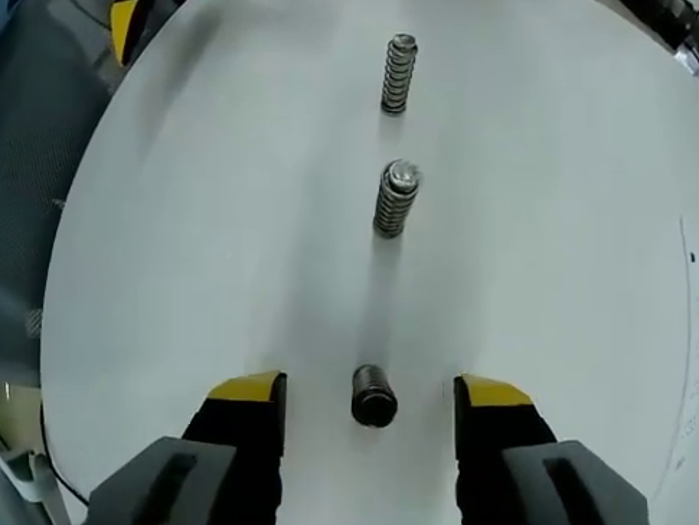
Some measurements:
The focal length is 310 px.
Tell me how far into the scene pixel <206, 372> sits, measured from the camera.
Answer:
about 5.7 inches
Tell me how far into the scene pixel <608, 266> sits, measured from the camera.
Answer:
about 6.1 inches
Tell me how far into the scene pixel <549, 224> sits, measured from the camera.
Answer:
about 6.3 inches
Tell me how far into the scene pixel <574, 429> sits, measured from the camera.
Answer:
about 5.2 inches
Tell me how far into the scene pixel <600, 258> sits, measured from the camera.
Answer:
about 6.1 inches
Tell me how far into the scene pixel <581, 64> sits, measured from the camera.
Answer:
about 7.8 inches
